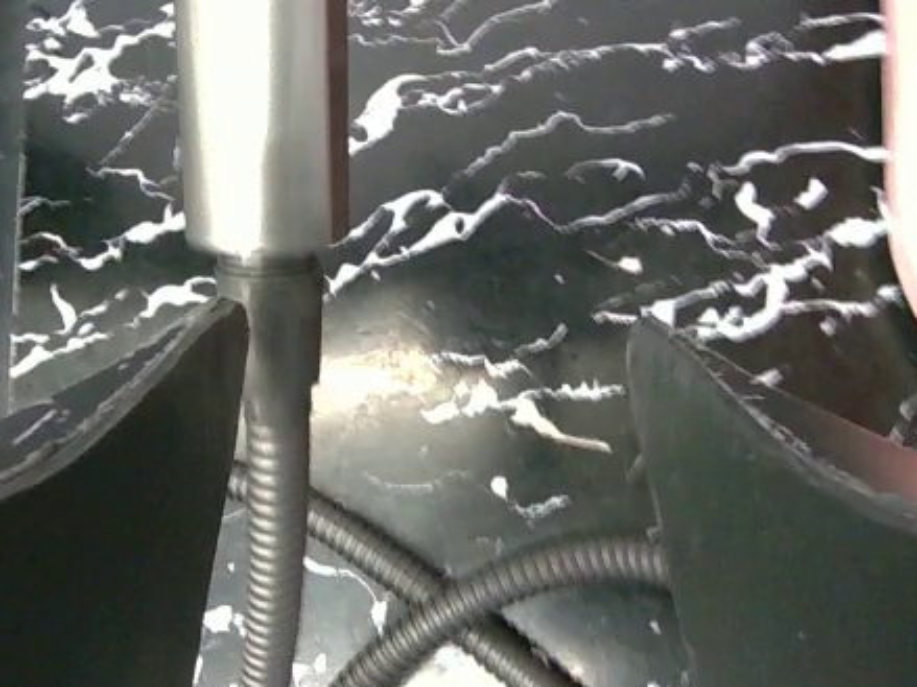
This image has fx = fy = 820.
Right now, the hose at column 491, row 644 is 0.16m from the gripper tips.
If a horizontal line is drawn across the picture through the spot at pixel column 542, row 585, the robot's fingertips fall above it.
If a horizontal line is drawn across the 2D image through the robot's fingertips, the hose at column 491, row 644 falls below it.
